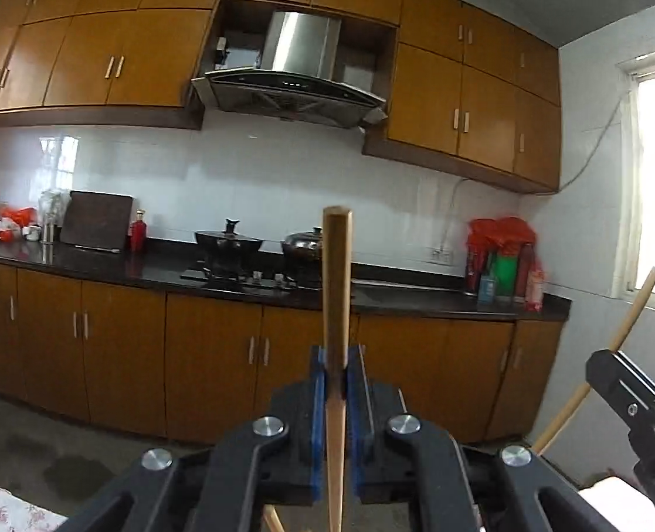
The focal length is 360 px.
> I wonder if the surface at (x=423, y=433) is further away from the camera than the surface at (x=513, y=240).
no
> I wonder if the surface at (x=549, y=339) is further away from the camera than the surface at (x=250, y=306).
yes
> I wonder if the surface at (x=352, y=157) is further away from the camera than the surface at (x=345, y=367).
yes
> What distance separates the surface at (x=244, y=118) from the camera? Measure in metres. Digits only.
1.80
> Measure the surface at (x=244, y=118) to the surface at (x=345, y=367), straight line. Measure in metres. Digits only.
1.93
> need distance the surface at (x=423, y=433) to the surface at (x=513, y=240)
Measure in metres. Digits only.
2.09
